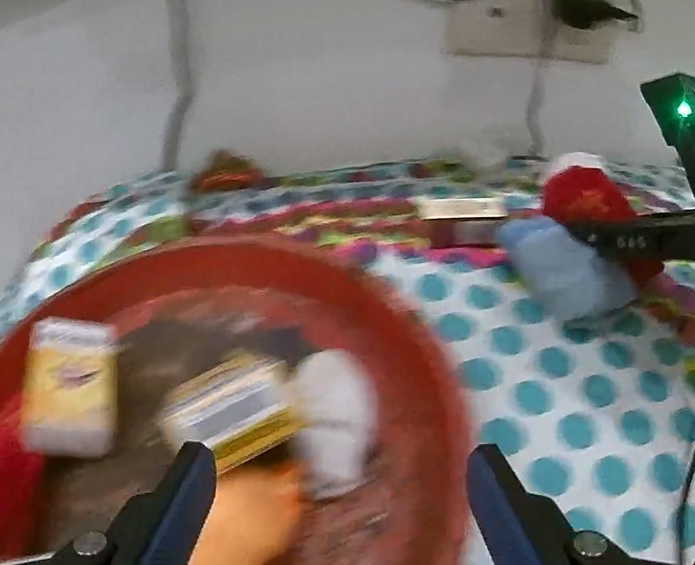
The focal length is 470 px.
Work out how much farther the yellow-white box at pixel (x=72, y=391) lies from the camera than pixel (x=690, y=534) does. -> 5.8 cm
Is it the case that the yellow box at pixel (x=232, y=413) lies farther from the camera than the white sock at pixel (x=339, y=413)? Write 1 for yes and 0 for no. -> 0
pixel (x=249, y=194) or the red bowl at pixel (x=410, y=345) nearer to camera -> the red bowl at pixel (x=410, y=345)
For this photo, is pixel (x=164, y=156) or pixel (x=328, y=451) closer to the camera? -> pixel (x=328, y=451)
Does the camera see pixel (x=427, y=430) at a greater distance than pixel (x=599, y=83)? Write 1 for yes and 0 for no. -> 0
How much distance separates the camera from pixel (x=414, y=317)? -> 25.0 cm
